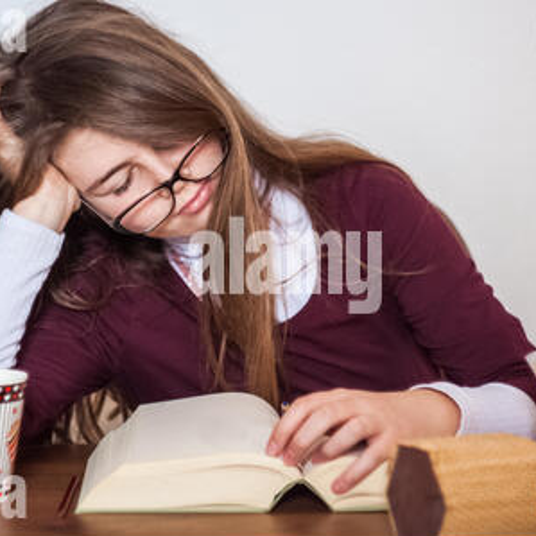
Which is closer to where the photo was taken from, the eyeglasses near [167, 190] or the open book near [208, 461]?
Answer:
the open book
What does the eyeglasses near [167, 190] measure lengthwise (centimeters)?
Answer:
approximately 13.6 cm
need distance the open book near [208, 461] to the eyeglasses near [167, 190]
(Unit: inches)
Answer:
approximately 13.6 in
